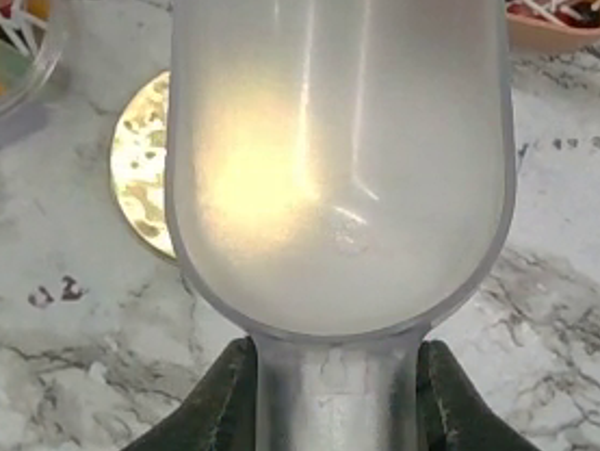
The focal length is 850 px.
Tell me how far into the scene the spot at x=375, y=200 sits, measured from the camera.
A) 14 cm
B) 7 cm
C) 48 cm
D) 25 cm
A
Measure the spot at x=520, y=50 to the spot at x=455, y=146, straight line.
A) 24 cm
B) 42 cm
A
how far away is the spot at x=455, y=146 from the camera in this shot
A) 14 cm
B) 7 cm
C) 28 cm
A
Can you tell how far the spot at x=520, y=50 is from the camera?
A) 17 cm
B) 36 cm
B
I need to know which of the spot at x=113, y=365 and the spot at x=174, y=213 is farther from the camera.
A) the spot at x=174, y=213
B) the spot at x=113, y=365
B
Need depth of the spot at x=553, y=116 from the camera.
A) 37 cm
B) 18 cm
A
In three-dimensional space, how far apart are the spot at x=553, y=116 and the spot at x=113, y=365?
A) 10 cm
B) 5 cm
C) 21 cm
C
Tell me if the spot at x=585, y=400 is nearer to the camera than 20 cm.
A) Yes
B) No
B
